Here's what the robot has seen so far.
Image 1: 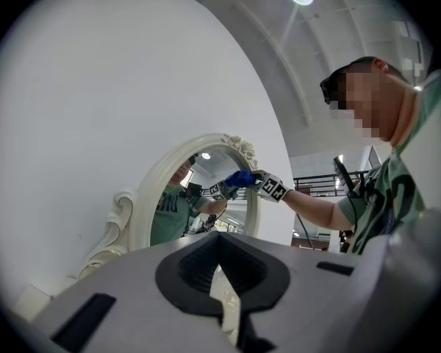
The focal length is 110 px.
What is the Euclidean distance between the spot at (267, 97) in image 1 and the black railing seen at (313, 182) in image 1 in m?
4.09 meters
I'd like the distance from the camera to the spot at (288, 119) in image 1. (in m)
3.96 meters
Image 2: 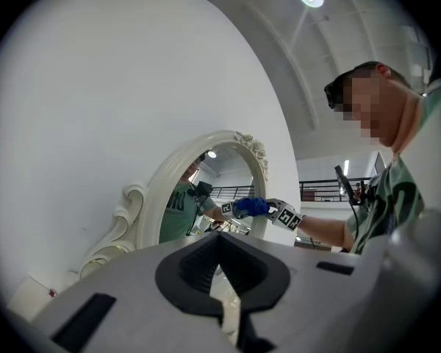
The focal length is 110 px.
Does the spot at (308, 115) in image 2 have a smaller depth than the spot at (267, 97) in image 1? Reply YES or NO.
NO
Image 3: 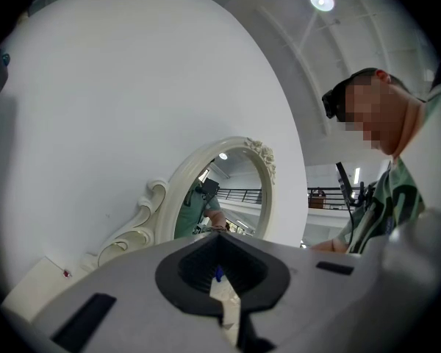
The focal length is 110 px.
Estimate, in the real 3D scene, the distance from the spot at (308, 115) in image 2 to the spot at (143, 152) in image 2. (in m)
5.49 meters
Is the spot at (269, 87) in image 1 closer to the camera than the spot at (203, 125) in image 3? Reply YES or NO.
NO
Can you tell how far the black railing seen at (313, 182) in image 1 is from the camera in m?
3.62 meters
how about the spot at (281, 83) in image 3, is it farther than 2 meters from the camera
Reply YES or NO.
YES
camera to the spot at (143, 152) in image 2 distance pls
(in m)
0.23 meters
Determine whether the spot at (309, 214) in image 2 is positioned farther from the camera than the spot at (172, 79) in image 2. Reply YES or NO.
YES
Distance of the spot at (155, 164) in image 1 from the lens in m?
0.27 meters
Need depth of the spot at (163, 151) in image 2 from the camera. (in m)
0.27 meters
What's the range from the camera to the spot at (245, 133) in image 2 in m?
0.53 meters
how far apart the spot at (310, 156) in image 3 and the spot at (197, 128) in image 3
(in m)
5.71 meters
